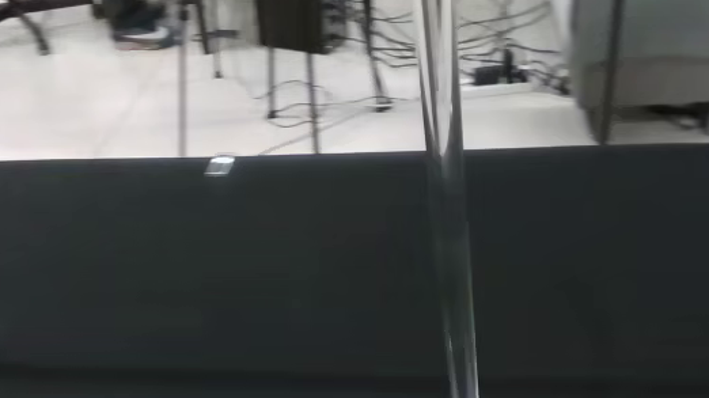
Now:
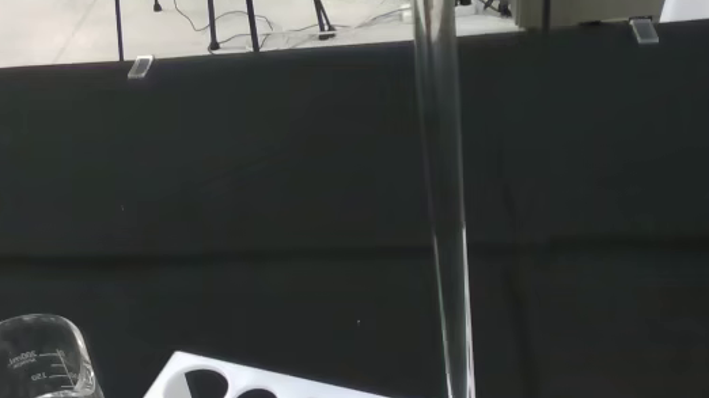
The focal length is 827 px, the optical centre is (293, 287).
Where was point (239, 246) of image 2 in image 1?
[319, 367]
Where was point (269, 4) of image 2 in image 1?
[327, 75]
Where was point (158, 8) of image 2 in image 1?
[218, 75]
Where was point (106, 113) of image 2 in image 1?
[184, 213]
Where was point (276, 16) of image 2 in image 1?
[334, 87]
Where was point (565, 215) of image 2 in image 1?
[658, 353]
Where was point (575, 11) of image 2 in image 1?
[636, 94]
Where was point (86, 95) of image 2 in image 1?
[164, 194]
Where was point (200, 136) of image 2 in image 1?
[277, 243]
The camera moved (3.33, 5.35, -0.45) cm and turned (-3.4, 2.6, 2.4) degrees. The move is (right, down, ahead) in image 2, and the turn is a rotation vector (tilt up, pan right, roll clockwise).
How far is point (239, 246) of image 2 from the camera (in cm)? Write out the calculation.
In image 1: (319, 367)
Lens distortion: small
Corrected for the turn = (319, 367) rotated by (3.4, -2.6, -2.4) degrees = (284, 317)
Disparity in y = 317 - 246 = 71 px
Pixels from centre = 317 - 287 = 30 px
Depth = (focal length × move down - pixels from centre × move ahead) / disparity = (827 × 5.35 - 30 × (-0.45)) / 71 = (4424.45 - (-13.5)) / 71 = 4437.95 / 71 = 62.5 cm
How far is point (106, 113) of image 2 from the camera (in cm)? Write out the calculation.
In image 1: (184, 213)
Lens distortion: small
Corrected for the turn = (184, 213) rotated by (3.4, -2.6, -2.4) degrees = (141, 168)
Disparity in y = 168 - 113 = 55 px
Pixels from centre = 168 - 287 = -119 px
Depth = (focal length × move down - pixels from centre × move ahead) / disparity = (827 × 5.35 - (-119) × (-0.45)) / 55 = (4424.45 - 53.55) / 55 = 4370.9 / 55 = 79.5 cm
